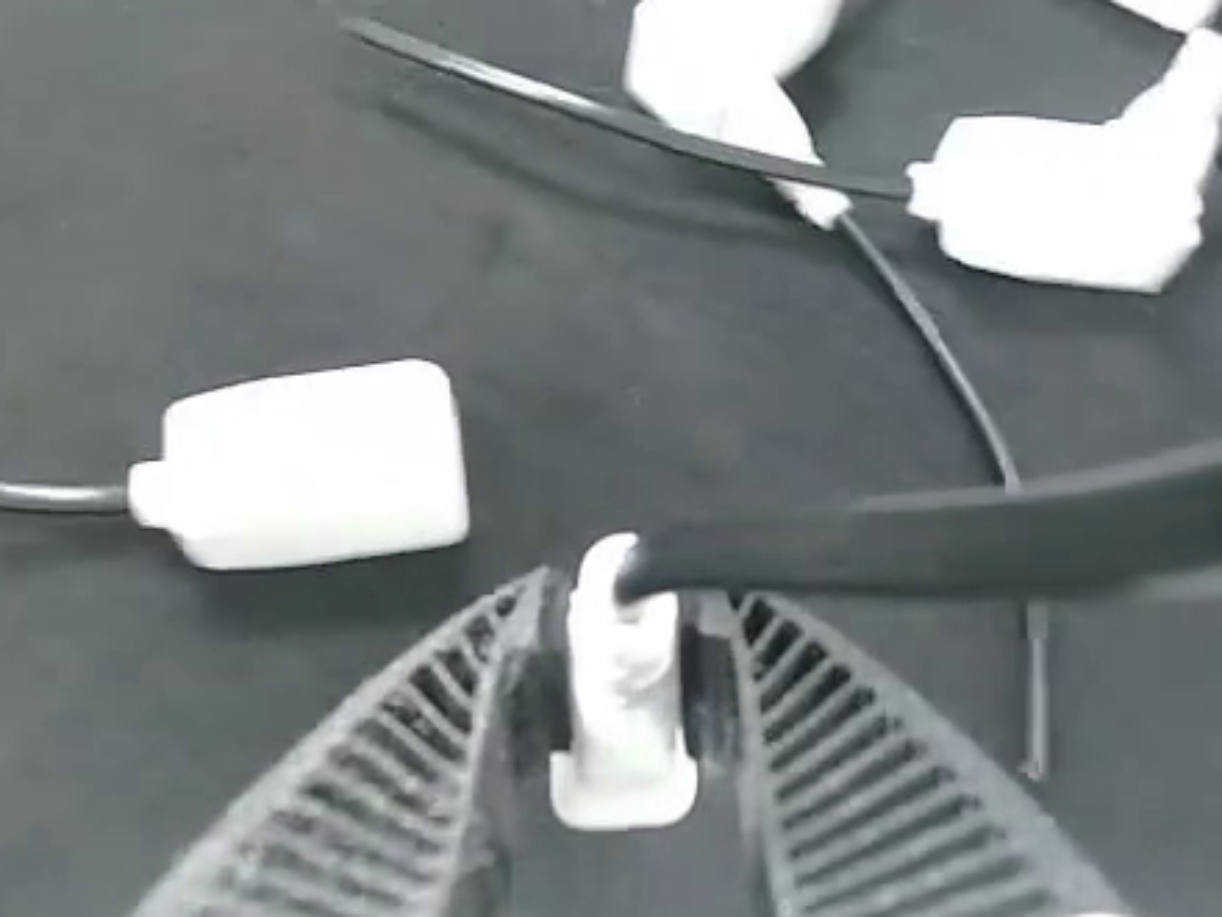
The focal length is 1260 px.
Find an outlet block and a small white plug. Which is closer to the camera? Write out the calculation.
Outlet block: at (306, 468), depth ≈ 21.2 cm
Small white plug: at (620, 712), depth ≈ 12.3 cm
Depths: 12.3 < 21.2
Closer: small white plug
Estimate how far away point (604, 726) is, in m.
0.123
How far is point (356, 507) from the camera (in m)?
0.215
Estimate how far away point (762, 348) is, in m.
0.256
